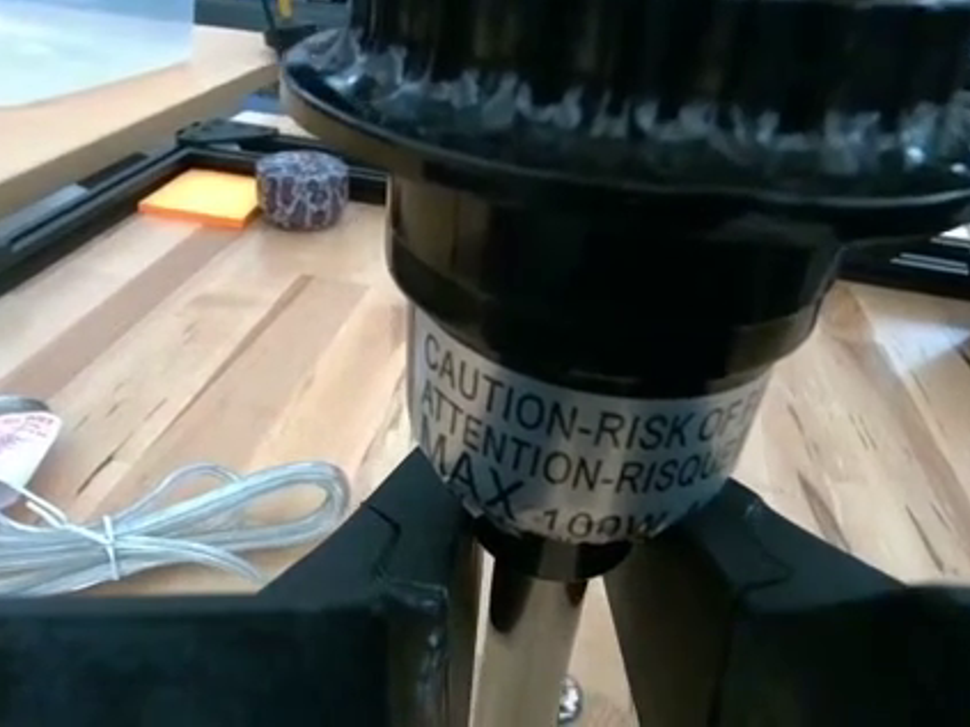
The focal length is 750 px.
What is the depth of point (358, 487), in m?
0.262
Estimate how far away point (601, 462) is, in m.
0.064
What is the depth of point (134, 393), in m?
0.289
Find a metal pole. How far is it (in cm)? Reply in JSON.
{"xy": [530, 602], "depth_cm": 8.0}
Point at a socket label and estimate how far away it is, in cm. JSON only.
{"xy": [583, 466], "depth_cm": 6.5}
